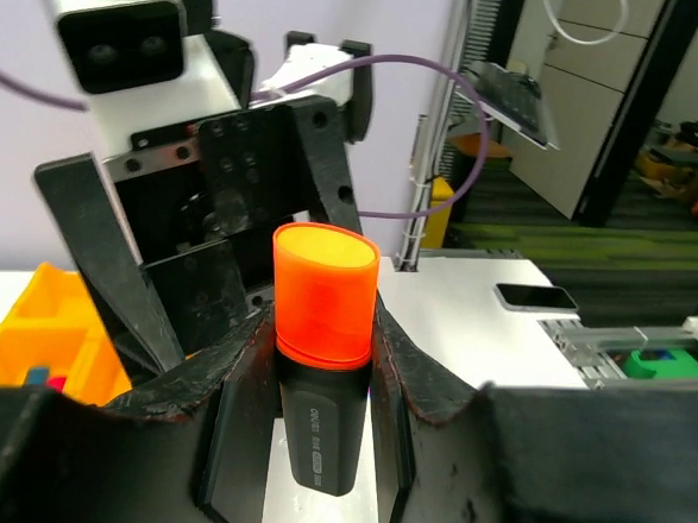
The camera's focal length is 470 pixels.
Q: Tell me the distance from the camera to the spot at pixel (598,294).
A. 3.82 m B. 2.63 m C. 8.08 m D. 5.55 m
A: B
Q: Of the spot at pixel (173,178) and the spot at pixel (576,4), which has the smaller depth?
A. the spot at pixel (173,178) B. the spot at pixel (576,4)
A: A
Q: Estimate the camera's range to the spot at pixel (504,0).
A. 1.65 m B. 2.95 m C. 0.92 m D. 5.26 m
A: B
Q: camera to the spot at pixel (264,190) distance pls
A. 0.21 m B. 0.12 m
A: A
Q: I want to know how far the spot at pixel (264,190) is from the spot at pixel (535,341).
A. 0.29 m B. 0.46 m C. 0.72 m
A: C
